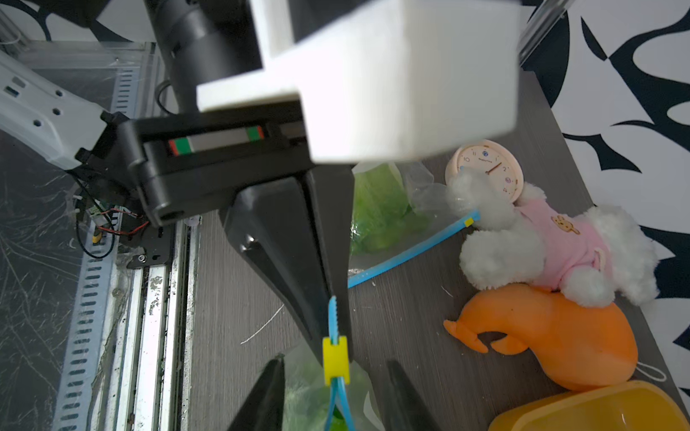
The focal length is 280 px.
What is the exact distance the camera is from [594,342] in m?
0.344

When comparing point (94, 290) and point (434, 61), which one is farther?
point (94, 290)

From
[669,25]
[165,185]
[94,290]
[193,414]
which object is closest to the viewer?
[165,185]

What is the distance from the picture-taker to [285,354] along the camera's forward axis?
38.1 centimetres

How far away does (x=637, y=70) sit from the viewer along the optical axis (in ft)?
1.524

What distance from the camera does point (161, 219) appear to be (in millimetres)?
93

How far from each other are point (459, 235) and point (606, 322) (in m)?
0.200

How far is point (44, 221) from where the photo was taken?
401 mm

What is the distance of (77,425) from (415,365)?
16.50 inches

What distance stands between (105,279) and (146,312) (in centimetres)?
7.3

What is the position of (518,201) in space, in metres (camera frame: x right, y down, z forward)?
(0.285, -0.022, 0.469)

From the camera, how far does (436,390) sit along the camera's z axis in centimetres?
39.0

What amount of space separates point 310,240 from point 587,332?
1.345ft

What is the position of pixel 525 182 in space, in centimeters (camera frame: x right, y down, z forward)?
(30.6, -5.2, 48.4)

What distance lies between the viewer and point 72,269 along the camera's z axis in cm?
38.6

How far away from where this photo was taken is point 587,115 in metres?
0.541

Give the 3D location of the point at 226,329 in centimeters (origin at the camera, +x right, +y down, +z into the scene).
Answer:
(-16.1, 14.5, 38.8)

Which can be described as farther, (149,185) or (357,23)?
(149,185)

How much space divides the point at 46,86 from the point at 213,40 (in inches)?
11.17

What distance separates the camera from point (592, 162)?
0.539m

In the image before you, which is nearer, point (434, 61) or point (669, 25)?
point (434, 61)

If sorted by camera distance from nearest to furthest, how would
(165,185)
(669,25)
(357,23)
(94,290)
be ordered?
(357,23)
(165,185)
(94,290)
(669,25)

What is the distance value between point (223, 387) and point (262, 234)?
0.355 metres
